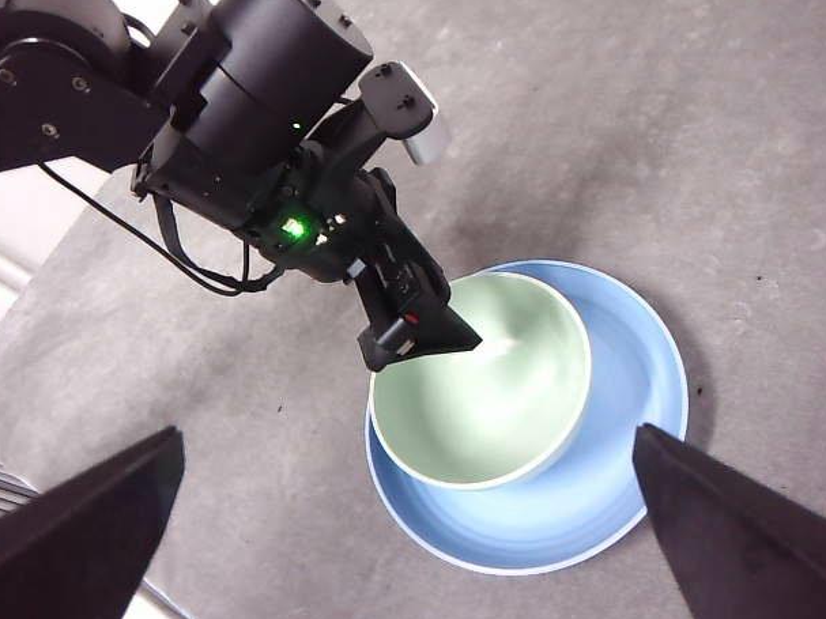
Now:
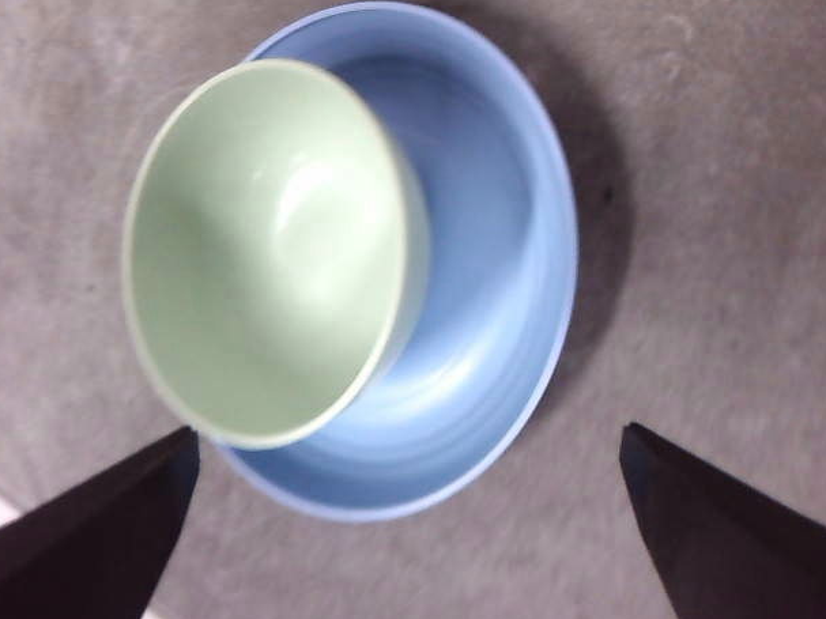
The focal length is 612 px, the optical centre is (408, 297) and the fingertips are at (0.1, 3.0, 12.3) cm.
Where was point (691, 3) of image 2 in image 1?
[751, 297]
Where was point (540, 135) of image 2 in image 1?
[666, 345]
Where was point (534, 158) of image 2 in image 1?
[655, 364]
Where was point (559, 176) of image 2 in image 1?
[677, 372]
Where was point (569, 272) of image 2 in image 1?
[681, 427]
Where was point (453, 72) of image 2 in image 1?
[610, 310]
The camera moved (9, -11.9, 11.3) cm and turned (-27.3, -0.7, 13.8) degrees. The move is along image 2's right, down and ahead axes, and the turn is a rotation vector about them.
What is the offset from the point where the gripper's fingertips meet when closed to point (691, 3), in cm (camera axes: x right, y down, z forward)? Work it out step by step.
Same point in image 1: (751, 297)
Lens distortion: small
Corrected for the turn = (751, 297) rotated by (27.3, 0.7, -13.8) degrees = (768, -122)
Parallax in y = -122 - 3 = -125 px
Pixels from centre = -122 - 297 = -419 px
Depth = (focal length * move down - pixels from centre * move ahead) / parallax = (612 * (-11.9) - (-419) * 11.3) / (-125) = (-7282.8 - (-4734.7)) / (-125) = -2548.1 / (-125) = 20.4 cm
Right of the camera = (x - centre x) * depth / focal length = (691 - 408) * 20.4 / 612 = 9.4 cm
Down from the camera = (y - centre y) * depth / focal length = (3 - 297) * 20.4 / 612 = -9.8 cm
From the fingertips = (right, down, depth) - fingertips = (9.4, -9.8, 20.4) - (0.1, 3.0, 12.3) = (9.3, -12.8, 8.1) cm
Between the fingers? no
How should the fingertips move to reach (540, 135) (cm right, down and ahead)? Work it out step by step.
Same point in image 1: (666, 345)
Lens distortion: small
Corrected for the turn = (666, 345) rotated by (27.3, 0.7, -13.8) degrees = (670, -33)
Parallax in y = -33 - 135 = -168 px
Pixels from centre = -33 - 297 = -330 px
Depth = (focal length * move down - pixels from centre * move ahead) / parallax = (612 * (-11.9) - (-330) * 11.3) / (-168) = (-7282.8 - (-3729)) / (-168) = -3553.8 / (-168) = 21.2 cm
Right of the camera = (x - centre x) * depth / focal length = (540 - 408) * 21.2 / 612 = 4.6 cm
Down from the camera = (y - centre y) * depth / focal length = (135 - 297) * 21.2 / 612 = -5.6 cm
From the fingertips = (right, down, depth) - fingertips = (4.6, -5.6, 21.2) - (0.1, 3.0, 12.3) = (4.5, -8.6, 8.9) cm
Between the fingers? no
